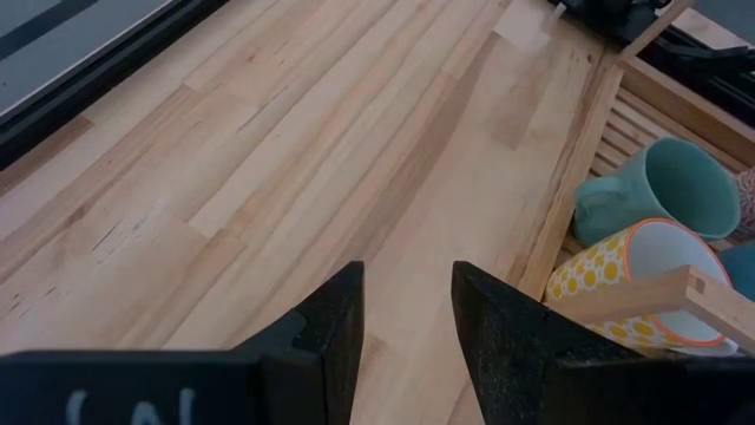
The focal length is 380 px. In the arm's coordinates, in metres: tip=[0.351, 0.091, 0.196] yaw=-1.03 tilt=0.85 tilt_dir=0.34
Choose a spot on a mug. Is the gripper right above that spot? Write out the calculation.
Mug: pixel (669, 183)
Spot straight below the gripper: (334, 365)
Error right in the image ≈ 0.287 m
Error up in the image ≈ 0.150 m
Image right, in the arm's axes = (cos(yaw), sin(yaw)) = (cos(-1.03), sin(-1.03)) = (0.515, -0.857)
Image up, in the arm's axes = (-sin(yaw), cos(yaw)) = (0.857, 0.515)
Move = error right * image right + error up * image up = 0.287 * (0.515, -0.857) + 0.150 * (0.857, 0.515) = (0.276, -0.169) m
New position = tip + move = (0.351, 0.091) + (0.276, -0.169) = (0.627, -0.078) m
Distance to move = sqrt(0.276^2 + (-0.169)^2) = 0.324 m
Lined up (within 0.02 m)? 0.324 >= 0.02, so no
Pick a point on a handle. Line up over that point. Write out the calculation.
Handle: pixel (598, 188)
Spot straight below the gripper: (334, 365)
Error right in the image ≈ 0.196 m
Error up in the image ≈ 0.127 m
Image right, in the arm's axes = (cos(yaw), sin(yaw)) = (cos(-1.03), sin(-1.03)) = (0.515, -0.857)
Image up, in the arm's axes = (-sin(yaw), cos(yaw)) = (0.857, 0.515)
Move = error right * image right + error up * image up = 0.196 * (0.515, -0.857) + 0.127 * (0.857, 0.515) = (0.210, -0.103) m
New position = tip + move = (0.351, 0.091) + (0.210, -0.103) = (0.561, -0.012) m
Distance to move = sqrt(0.210^2 + (-0.103)^2) = 0.234 m
Lined up before moving (within 0.02 m)? 0.234 >= 0.02, so no
